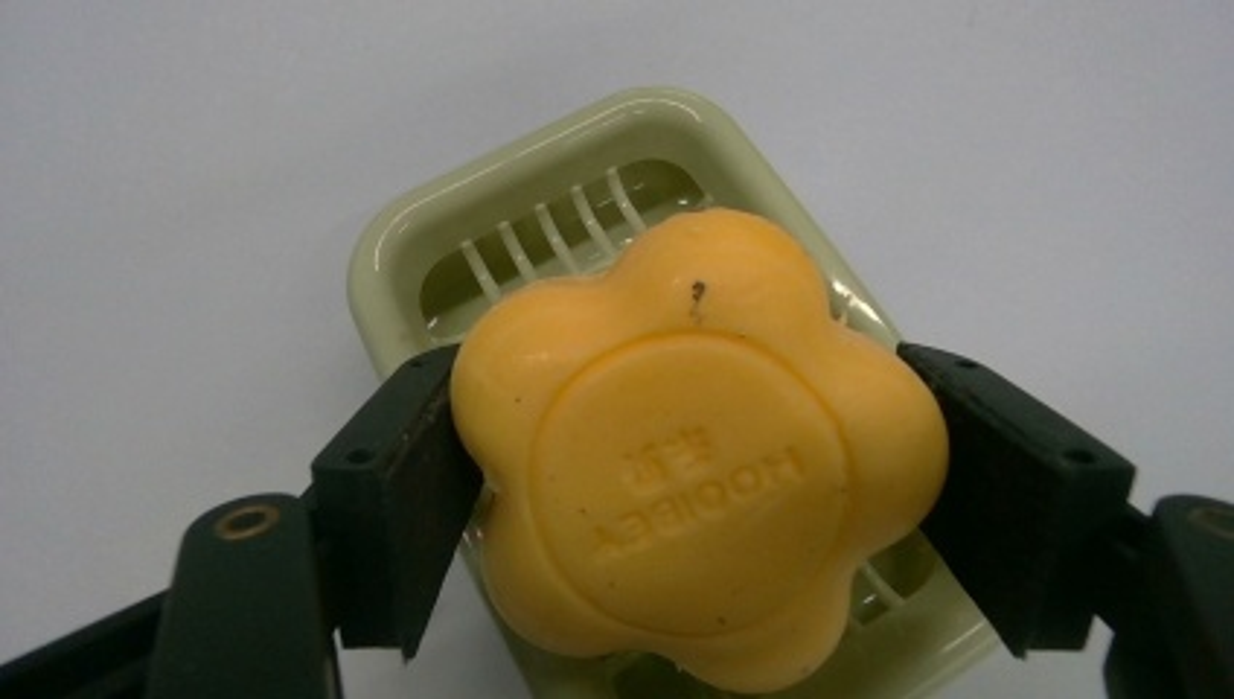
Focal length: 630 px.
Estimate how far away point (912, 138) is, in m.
0.165
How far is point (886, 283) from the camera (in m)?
0.152
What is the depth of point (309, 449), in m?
0.140
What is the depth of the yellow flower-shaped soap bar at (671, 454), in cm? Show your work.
Actual size ≈ 5.5 cm
Endpoints: (526, 290), (837, 641)
Size in pixels = √((837 - 526)² + (641 - 290)²) = 469 px
Depth = focal length × actual size / size in pixels = 630 × 5.5 / 469 = 7.4 cm
